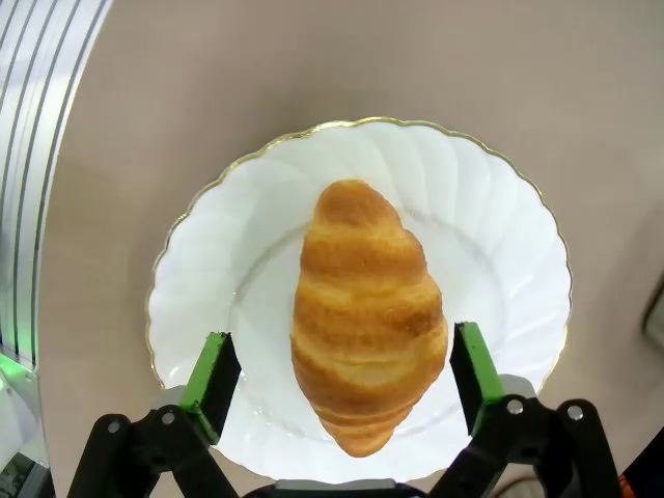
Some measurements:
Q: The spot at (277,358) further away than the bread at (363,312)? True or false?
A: True.
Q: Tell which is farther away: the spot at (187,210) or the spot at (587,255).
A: The spot at (587,255).
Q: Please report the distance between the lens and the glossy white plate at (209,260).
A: 15.8 centimetres.
